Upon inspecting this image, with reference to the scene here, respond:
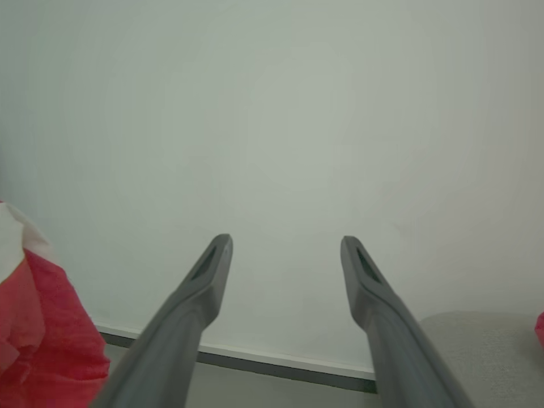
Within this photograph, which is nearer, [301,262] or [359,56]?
[359,56]

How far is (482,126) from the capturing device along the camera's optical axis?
473mm

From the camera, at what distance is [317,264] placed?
61.1 centimetres

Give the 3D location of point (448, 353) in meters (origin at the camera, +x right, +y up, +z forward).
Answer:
(0.242, -0.206, 0.343)

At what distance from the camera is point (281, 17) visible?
0.534 m

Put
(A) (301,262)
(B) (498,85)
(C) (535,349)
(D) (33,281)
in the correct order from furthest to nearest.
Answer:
(A) (301,262)
(B) (498,85)
(C) (535,349)
(D) (33,281)

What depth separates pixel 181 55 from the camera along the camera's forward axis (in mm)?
600

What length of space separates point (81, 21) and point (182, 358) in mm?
827

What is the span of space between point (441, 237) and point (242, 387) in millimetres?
603

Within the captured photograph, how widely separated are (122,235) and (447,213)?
76.7 cm

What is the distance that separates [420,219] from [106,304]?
2.856ft

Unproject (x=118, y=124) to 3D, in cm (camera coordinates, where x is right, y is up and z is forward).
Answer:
(-35.3, 18.1, 67.1)

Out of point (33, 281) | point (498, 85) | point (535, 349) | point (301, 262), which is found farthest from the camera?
point (301, 262)

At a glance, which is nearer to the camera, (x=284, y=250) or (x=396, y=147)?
(x=396, y=147)

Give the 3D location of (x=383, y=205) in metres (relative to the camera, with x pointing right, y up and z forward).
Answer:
(0.225, -0.004, 0.547)

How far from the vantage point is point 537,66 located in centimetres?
43.4

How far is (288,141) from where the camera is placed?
57.4 centimetres

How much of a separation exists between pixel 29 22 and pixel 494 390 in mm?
1117

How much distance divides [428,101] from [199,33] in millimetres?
460

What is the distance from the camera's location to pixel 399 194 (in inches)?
21.05

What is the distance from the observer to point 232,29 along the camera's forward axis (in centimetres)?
56.3

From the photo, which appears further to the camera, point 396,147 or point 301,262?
point 301,262

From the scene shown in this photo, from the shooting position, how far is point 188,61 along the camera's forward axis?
59.8 cm
